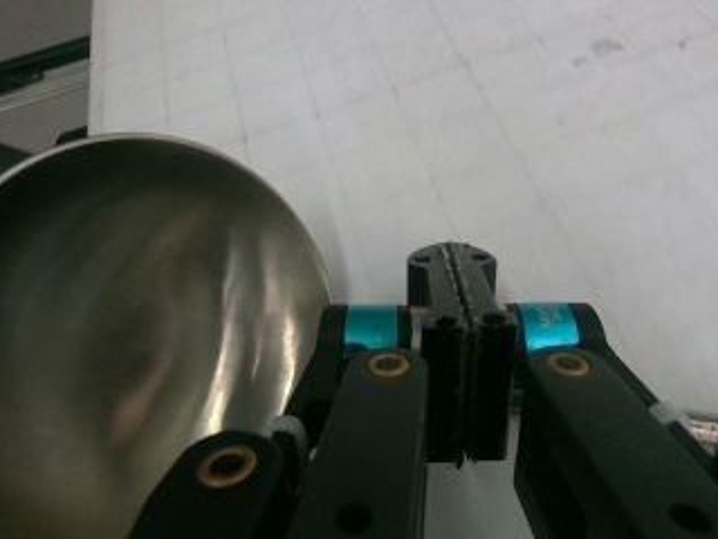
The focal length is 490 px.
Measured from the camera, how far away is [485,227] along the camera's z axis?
118 millimetres

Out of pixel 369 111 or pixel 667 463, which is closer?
pixel 667 463

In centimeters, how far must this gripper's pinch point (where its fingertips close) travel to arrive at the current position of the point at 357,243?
2.4

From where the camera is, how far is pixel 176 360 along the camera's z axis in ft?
0.342

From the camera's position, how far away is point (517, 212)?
120 mm

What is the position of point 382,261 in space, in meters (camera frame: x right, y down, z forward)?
(0.006, -0.002, 0.109)

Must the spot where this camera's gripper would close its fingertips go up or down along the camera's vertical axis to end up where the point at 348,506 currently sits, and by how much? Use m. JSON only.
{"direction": "down", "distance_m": 0.017}

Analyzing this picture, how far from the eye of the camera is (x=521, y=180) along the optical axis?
124 millimetres

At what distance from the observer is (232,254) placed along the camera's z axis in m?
0.109

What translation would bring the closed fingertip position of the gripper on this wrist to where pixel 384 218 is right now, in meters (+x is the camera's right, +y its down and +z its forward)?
(-0.011, -0.020, 0.016)

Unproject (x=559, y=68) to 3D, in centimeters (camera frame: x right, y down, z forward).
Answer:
(5.9, -5.9, 13.9)

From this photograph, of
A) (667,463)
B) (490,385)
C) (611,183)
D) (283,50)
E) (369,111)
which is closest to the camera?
(667,463)

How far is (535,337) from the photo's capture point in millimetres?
74

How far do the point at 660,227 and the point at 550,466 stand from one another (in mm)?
75

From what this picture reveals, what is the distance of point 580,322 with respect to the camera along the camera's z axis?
7.5 centimetres

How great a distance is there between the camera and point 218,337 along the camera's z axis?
4.19 inches

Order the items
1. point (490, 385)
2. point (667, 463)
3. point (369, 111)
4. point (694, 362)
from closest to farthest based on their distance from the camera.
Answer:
point (667, 463) < point (490, 385) < point (694, 362) < point (369, 111)

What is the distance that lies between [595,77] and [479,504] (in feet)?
0.391

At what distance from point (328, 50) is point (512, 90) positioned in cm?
6.4

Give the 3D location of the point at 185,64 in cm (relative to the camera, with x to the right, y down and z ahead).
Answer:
(-6.0, -7.2, 17.5)

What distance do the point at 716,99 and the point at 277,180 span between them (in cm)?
12.2

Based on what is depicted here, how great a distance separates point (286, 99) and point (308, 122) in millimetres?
14

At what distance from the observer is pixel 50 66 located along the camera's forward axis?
1.298 m

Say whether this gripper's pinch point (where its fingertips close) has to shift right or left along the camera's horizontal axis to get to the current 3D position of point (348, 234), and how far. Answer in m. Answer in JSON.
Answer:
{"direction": "left", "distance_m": 0.020}

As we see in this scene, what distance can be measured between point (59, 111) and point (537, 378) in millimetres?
1427

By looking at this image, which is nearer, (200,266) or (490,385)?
(490,385)
